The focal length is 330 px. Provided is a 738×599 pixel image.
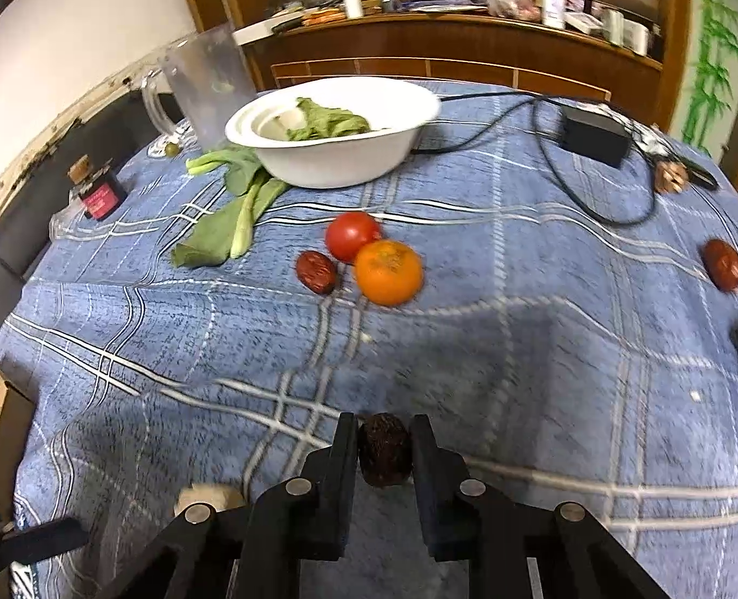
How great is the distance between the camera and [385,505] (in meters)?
0.11

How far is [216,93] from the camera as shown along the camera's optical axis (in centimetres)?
25.2

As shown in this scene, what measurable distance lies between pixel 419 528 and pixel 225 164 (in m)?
0.34

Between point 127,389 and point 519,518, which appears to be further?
point 127,389

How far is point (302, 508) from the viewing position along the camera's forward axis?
68 millimetres

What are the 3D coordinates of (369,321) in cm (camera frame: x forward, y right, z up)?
(15.5, 0.0, -1.0)

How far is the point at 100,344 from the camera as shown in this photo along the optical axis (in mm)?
184

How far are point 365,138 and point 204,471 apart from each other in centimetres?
18.9

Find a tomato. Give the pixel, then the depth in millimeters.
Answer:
[350,236], 168 millimeters

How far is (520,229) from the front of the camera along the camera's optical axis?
6.49 inches

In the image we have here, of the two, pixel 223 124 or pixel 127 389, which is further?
pixel 223 124

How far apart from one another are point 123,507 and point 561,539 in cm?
19.3

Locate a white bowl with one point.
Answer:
(330,164)

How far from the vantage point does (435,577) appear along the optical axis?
85 millimetres

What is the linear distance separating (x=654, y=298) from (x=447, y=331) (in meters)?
0.13

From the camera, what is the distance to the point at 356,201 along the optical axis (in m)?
0.22

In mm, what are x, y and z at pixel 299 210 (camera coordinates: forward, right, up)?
(221, -48, 62)

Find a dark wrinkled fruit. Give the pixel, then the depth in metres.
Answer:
[383,457], 0.102 metres

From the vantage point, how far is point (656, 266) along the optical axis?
0.15 meters

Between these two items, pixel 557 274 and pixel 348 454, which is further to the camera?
pixel 557 274

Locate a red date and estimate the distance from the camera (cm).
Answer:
(316, 272), 16.9 cm

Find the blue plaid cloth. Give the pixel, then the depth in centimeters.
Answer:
[519, 353], 12.3 centimeters
